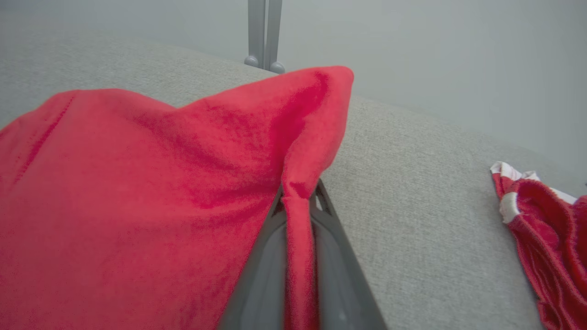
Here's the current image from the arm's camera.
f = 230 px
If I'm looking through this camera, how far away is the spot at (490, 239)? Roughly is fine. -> Approx. 17 cm
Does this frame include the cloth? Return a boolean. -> True
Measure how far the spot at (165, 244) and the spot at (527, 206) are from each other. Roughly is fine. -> Approx. 27 cm
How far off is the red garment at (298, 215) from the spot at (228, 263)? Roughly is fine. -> Approx. 7 cm
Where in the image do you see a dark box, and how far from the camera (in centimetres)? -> I don't see the dark box anywhere in the frame.
